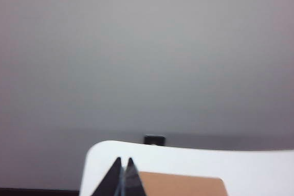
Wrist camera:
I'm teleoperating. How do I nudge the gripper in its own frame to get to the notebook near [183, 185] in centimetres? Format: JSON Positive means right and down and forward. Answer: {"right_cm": 7.7, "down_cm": 31.8, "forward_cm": 21.9}
